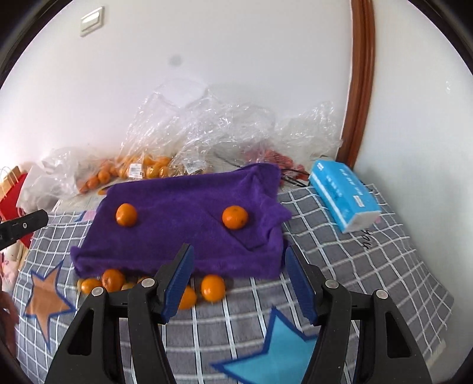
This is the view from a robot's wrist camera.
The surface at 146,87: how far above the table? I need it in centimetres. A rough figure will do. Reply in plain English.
It's 22 centimetres up.

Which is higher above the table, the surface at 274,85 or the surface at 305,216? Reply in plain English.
The surface at 274,85 is higher.

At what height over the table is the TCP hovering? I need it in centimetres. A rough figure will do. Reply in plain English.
The drop is 12 centimetres.

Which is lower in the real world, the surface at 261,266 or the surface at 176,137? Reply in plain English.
It's the surface at 261,266.

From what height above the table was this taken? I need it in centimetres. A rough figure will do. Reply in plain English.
It's 24 centimetres up.

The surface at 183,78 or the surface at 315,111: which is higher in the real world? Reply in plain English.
It's the surface at 183,78.

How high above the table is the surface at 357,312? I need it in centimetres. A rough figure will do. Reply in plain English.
It's 16 centimetres up.

